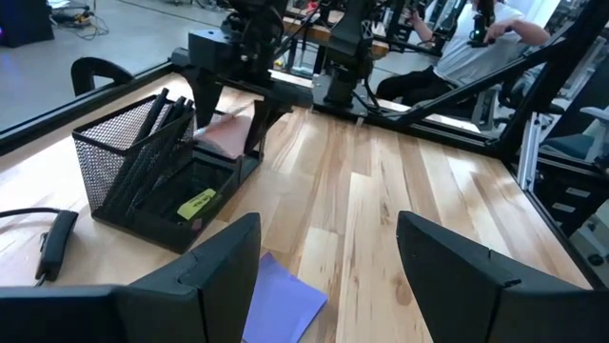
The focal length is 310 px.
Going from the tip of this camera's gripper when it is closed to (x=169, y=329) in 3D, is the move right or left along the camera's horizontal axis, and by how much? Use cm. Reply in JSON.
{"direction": "left", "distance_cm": 3.1}

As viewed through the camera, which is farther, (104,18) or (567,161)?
(104,18)

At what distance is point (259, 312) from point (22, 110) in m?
2.38

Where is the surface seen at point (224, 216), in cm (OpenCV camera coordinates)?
(-9.5, 4.9, 35.5)

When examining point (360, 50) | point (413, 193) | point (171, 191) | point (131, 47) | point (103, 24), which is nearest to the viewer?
point (171, 191)

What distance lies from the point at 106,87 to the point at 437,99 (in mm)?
606

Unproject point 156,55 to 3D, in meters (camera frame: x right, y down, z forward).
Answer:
(-1.481, -1.167, 3.020)

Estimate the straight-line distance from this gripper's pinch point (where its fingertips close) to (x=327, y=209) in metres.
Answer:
0.30

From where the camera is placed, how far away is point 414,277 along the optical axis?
0.305 ft

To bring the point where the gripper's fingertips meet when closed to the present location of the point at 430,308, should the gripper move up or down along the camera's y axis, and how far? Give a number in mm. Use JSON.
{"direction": "down", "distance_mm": 18}

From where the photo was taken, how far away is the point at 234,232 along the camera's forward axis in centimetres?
8.6

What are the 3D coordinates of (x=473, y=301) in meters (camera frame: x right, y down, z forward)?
(0.036, 0.028, 0.066)

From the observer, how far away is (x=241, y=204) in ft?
1.24

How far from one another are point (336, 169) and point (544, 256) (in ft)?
1.02

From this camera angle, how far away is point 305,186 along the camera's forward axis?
43.4cm

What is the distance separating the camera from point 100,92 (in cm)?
49.4

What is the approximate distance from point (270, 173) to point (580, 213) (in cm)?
69.2

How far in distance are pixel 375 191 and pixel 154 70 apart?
48.8 centimetres

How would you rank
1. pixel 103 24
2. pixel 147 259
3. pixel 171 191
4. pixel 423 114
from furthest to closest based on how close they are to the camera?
pixel 103 24
pixel 423 114
pixel 171 191
pixel 147 259

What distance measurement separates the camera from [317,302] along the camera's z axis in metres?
0.29

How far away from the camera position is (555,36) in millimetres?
517

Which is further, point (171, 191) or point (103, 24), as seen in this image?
point (103, 24)

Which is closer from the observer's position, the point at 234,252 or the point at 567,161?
the point at 234,252

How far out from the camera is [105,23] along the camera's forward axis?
3483 mm

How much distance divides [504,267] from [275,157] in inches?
16.60

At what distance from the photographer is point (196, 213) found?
323 millimetres

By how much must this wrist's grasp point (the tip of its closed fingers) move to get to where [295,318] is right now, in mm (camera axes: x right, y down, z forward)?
(-20, 109, 163)
